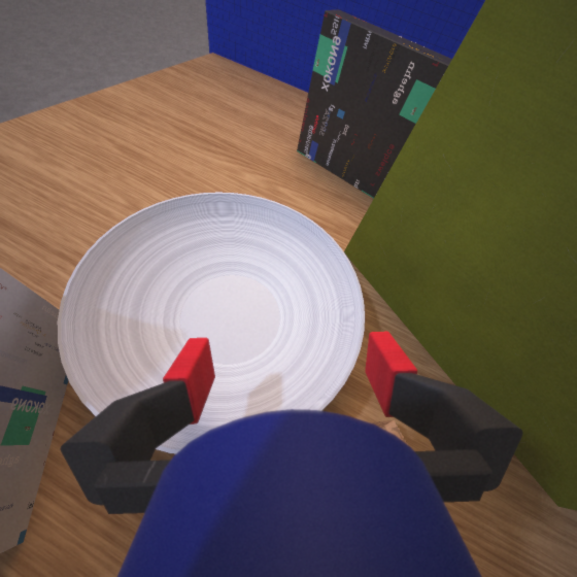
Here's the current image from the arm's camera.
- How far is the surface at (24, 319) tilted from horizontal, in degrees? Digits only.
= 90
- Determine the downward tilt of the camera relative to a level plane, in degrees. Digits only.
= 57
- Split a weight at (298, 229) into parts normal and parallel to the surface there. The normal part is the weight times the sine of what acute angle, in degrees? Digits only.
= 38
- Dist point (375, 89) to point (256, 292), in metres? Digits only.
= 0.229
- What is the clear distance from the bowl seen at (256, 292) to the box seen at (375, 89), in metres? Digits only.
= 0.145
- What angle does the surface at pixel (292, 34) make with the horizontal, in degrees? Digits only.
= 90
